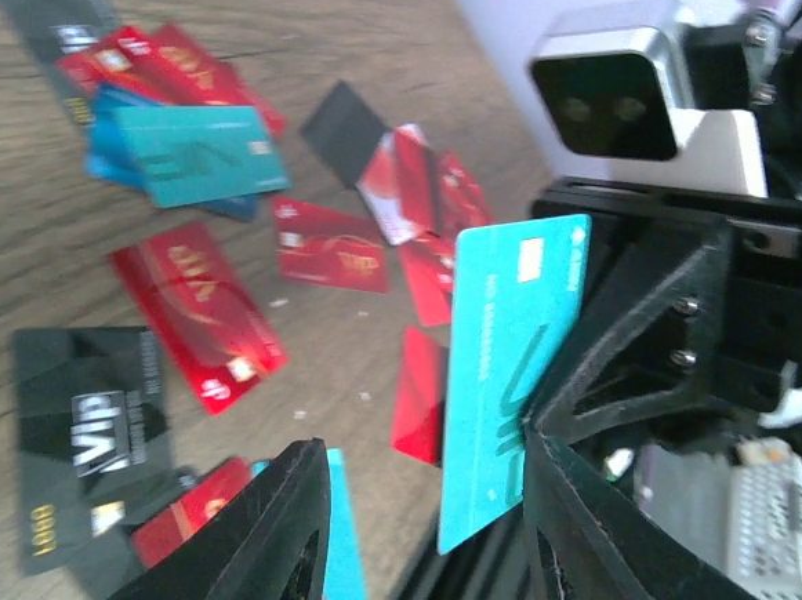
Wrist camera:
Does the red credit card at (177, 275) appear somewhere other than right of the photo's centre?
Answer:
yes
Scanning this image right to left, as in Arabic, would you reach the teal VIP card at (195, 155) after or before the centre?
Answer:
after
Does the red credit card at (177, 275) fall inside the left half of the frame?
Answer:
yes
When the teal VIP card at (195, 155) is dragged toward the photo's centre, which side of it leads, right or left?
Answer:
right
Reading the image from left to right, which do you come to first, the blue card at (518, 269) or the big red card at (171, 527)?
Answer:
the big red card
If the big red card at (171, 527) drifted to the left in the image and the blue card at (518, 269) didn't move, would the two get closer horizontally?
Answer:
no
